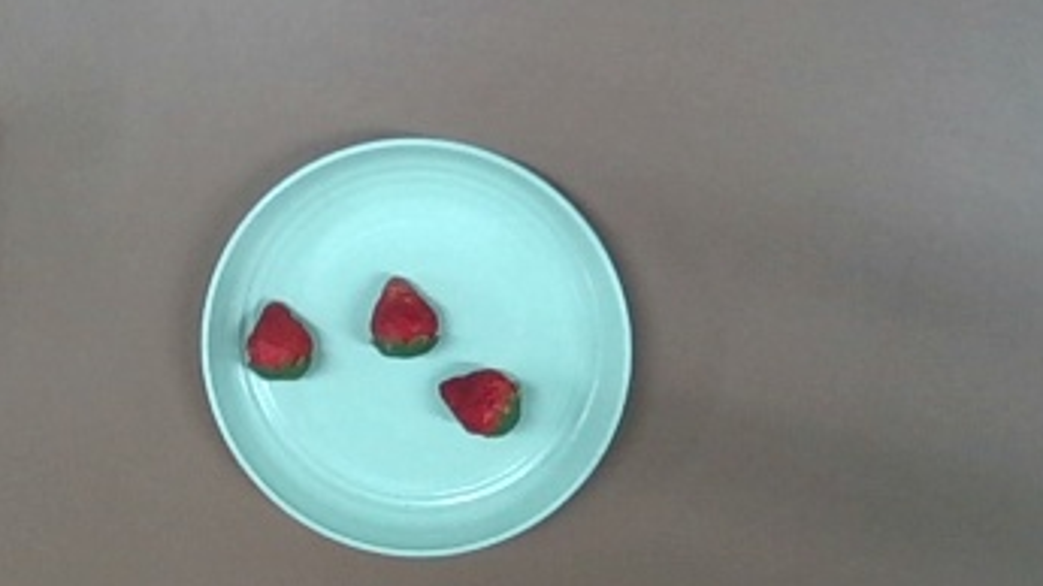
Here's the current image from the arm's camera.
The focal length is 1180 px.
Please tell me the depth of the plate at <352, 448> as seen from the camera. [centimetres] 57.1 centimetres
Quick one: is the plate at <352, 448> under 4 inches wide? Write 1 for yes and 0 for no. 0
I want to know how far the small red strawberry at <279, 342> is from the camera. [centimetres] 54.5 centimetres
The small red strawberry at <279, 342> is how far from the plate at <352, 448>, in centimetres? 6.7 centimetres
